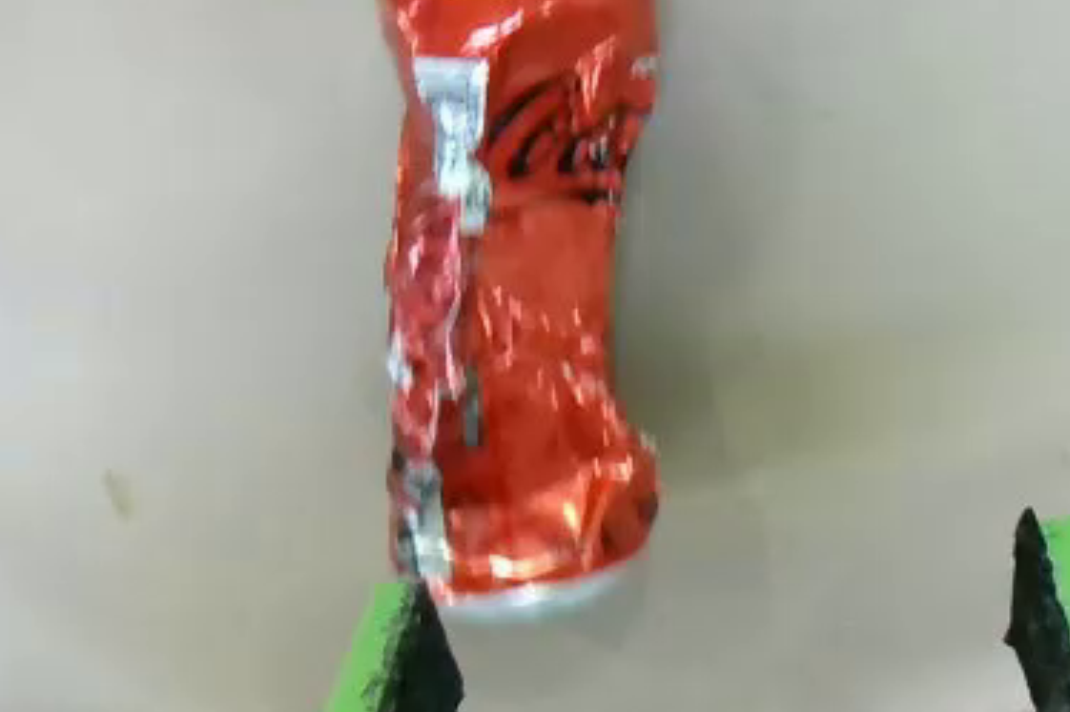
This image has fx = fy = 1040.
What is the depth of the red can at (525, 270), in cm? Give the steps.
Real size ≈ 4.2 cm
Endpoints: (386, 273), (609, 269)
Size in the image = √((609 - 386)² + (273 - 269)²) = 223 px
Distance from the camera = focal length × real size / size in the image = 1040 × 4.2 / 223 = 19.6 cm
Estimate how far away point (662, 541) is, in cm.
23.4
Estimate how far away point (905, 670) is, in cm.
24.2
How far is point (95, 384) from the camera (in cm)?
22.7
